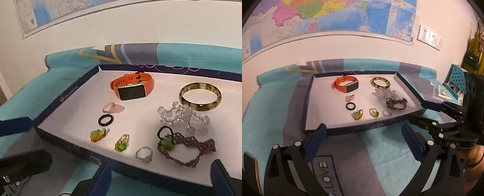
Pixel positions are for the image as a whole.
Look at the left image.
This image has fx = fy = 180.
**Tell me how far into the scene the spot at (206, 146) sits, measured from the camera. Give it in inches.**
6.4 in.

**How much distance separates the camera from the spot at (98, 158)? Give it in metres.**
0.170 m.

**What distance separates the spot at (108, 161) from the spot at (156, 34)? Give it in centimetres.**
28.3 cm.

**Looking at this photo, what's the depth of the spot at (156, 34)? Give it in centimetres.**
34.6 cm.

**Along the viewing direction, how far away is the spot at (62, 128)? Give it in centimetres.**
26.2 cm.

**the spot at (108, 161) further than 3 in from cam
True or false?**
True.

